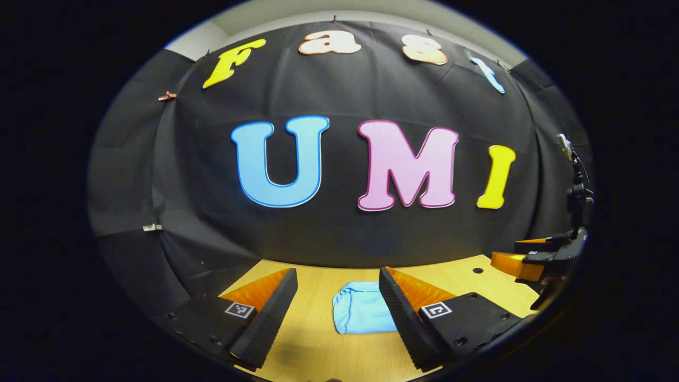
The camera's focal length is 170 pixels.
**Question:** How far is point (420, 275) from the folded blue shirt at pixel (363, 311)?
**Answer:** about 11.9 in

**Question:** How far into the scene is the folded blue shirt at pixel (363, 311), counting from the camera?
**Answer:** about 14.8 in

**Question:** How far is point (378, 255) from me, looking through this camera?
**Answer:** about 23.2 in

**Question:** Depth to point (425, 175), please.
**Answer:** about 19.2 in

